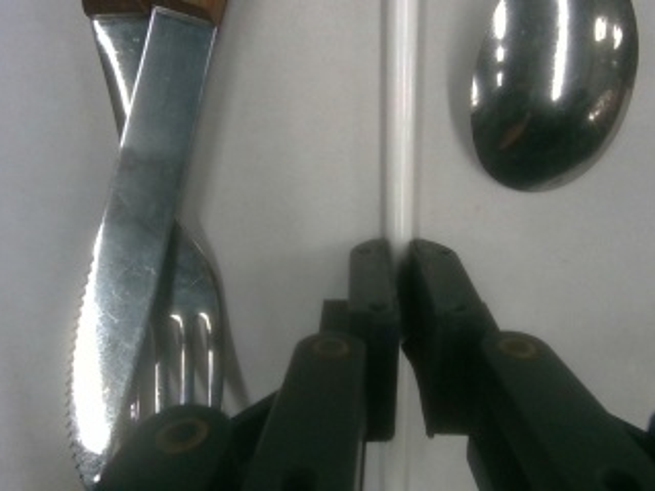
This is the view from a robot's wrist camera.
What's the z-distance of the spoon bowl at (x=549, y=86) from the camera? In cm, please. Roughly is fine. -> 9 centimetres.
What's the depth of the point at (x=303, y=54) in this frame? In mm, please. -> That's 101 millimetres.
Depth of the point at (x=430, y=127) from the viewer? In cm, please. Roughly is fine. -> 10 centimetres or so.
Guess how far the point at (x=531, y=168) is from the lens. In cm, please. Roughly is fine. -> It's 10 centimetres away.
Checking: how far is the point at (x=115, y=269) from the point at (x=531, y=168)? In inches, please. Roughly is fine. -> About 4 inches, straight-line.
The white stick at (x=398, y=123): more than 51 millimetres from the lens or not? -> Yes.
